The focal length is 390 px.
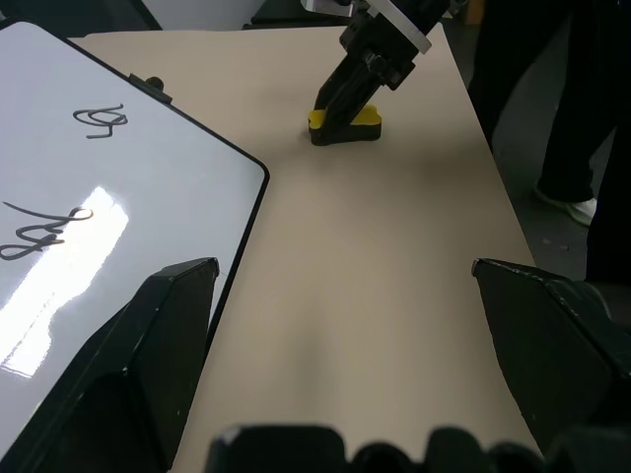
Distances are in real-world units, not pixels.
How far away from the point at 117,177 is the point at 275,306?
0.122 meters

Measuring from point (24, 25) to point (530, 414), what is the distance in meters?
0.332

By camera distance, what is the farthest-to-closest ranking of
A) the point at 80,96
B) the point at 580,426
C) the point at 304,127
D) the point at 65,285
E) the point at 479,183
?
the point at 304,127
the point at 479,183
the point at 80,96
the point at 65,285
the point at 580,426

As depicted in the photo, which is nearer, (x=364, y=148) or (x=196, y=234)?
(x=196, y=234)

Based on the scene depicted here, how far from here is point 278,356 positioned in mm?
218

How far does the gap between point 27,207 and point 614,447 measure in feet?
0.767

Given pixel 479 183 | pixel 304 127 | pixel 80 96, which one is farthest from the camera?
pixel 304 127

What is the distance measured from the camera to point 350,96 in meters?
0.317

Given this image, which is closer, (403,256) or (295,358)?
(295,358)

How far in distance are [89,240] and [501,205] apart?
276 mm

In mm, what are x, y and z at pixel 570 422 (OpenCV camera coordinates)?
(43, 31, 65)

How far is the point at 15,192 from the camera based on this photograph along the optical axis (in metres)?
0.190

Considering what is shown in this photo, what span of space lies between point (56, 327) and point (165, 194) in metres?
0.102

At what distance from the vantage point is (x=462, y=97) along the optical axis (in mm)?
408

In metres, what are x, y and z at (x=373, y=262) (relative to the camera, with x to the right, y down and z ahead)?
(0.039, 0.015, 0.262)

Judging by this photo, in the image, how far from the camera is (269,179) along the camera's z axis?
1.033 ft

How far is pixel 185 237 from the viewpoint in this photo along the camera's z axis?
0.239 m

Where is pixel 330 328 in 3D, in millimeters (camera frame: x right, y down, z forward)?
(9, 52, 229)

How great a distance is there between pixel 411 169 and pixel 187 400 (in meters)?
0.287

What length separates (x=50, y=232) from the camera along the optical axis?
191 millimetres

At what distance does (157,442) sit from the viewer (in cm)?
6.6

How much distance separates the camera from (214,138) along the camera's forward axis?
0.987 feet

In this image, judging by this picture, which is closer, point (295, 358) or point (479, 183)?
point (295, 358)
